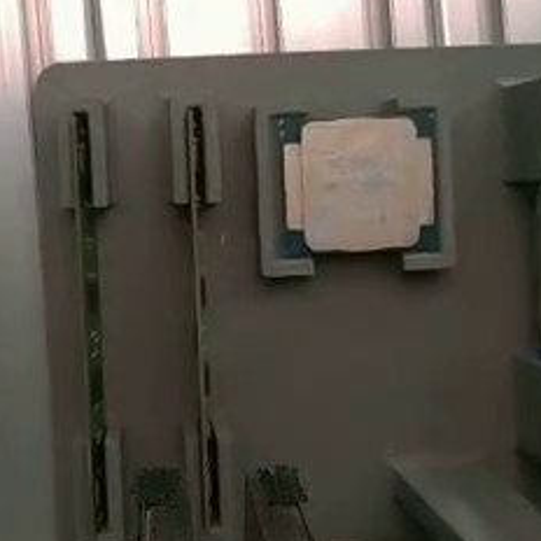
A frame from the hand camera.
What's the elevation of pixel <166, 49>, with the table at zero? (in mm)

0 mm

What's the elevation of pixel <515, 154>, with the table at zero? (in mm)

15 mm

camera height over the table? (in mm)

321 mm

